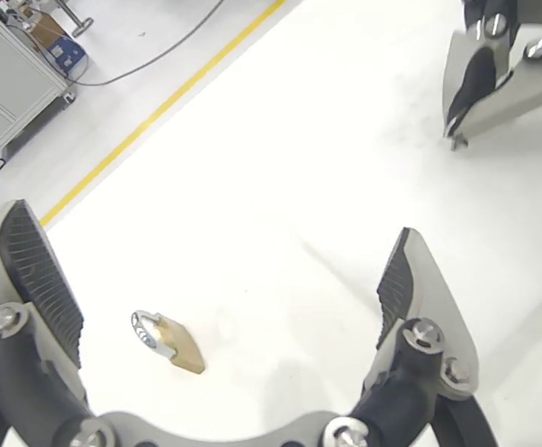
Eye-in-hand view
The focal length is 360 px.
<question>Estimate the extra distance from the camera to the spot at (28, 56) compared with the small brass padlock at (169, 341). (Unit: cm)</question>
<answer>216 cm</answer>
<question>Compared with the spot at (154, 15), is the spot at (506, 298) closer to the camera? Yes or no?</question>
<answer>Yes</answer>
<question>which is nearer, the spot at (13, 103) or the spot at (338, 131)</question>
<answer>The spot at (338, 131)</answer>
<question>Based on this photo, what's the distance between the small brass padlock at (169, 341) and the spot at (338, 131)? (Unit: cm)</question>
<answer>22 cm</answer>
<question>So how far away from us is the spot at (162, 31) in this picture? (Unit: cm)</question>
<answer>264 cm</answer>
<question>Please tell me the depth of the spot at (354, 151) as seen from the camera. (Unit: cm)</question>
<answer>30 cm</answer>
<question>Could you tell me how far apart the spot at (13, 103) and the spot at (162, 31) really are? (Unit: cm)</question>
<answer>132 cm</answer>
